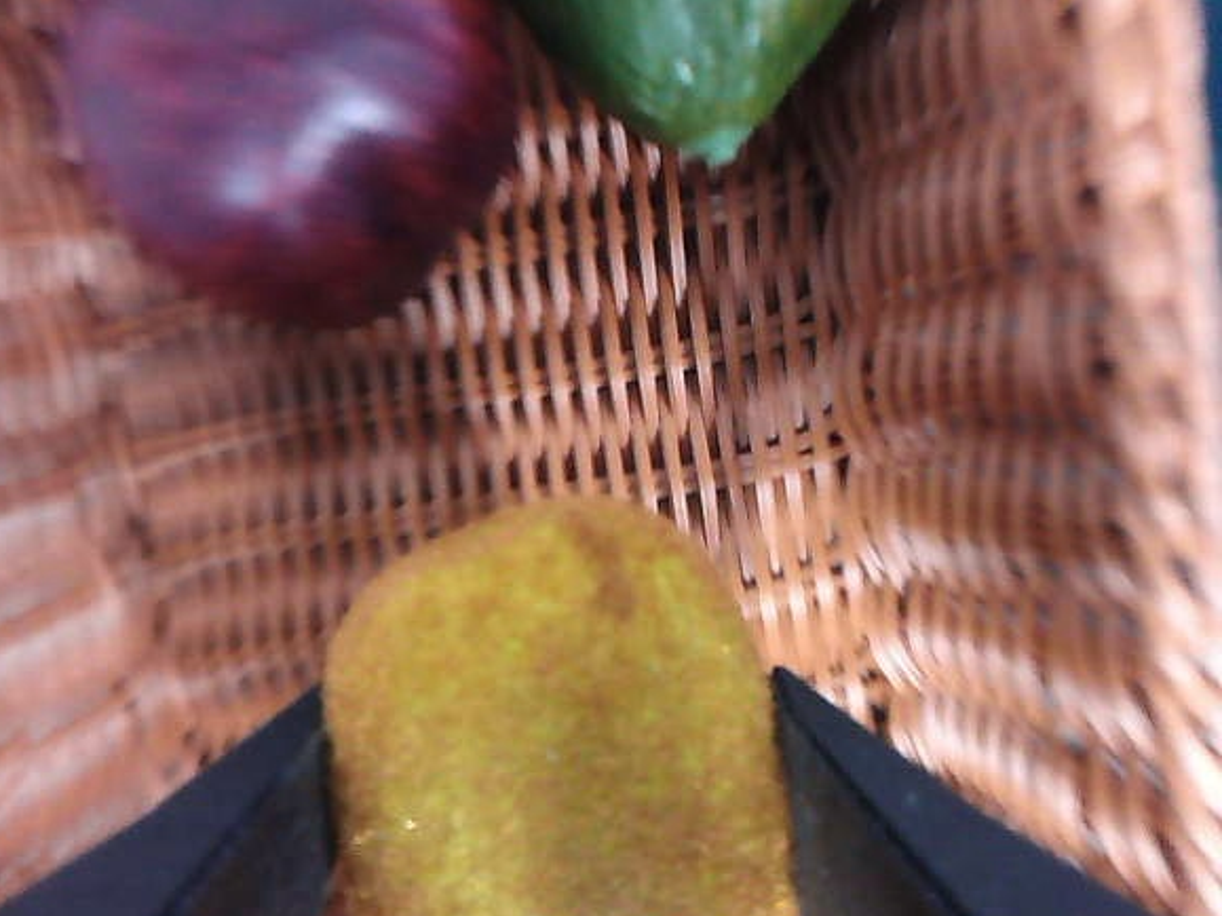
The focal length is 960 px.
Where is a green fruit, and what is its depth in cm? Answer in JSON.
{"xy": [695, 36], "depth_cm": 12.6}
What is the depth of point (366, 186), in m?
0.123
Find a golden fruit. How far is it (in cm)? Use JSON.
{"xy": [558, 765], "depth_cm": 9.2}
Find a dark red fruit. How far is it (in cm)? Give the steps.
Location: (283, 119)
Edge pixels: (79, 144), (511, 144)
Span in the image = 511 - 79 = 432 px
Real span: about 5.6 cm
Depth = focal length * real span / span in the image = 960 * 5.6 / 432 = 12.4 cm
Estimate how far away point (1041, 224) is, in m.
0.120
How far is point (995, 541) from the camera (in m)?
0.137
